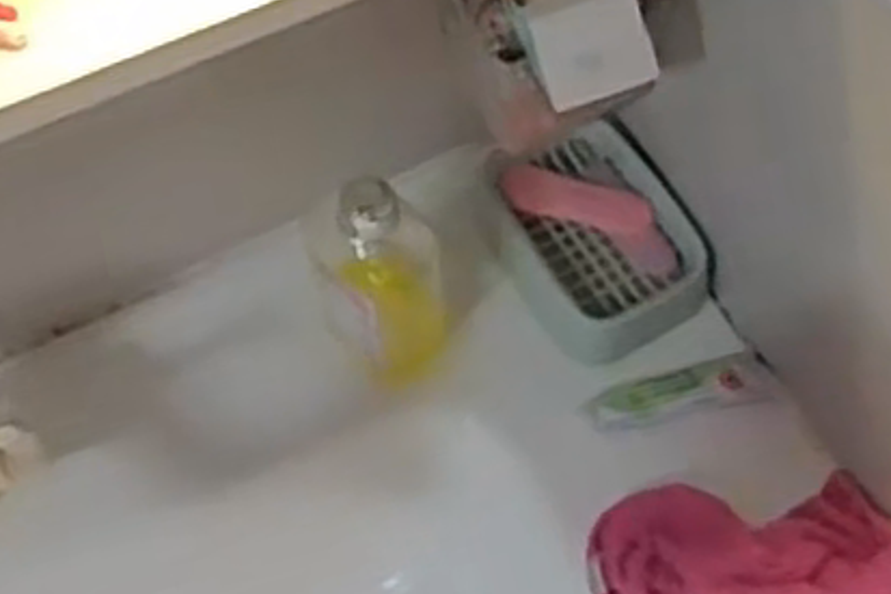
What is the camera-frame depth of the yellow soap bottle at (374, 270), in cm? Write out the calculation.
Edges: (347, 182), (429, 375)
True size parallel to the image plane ≈ 10.1 cm
Size in pixels = sqrt((429 - 347)^2 + (375 - 182)^2) = 210 px
Focal length ≈ 1410 px
Depth = focal length * true size / size in pixels = 1410 * 10.1 / 210 = 67.8 cm
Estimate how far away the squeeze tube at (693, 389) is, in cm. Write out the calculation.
Edges: (586, 412), (771, 372)
True size parallel to the image plane ≈ 9.6 cm
Size in pixels = sqrt((771 - 586)^2 + (412 - 372)^2) = 189 px
Depth = focal length * true size / size in pixels = 1410 * 9.6 / 189 = 71.6 cm
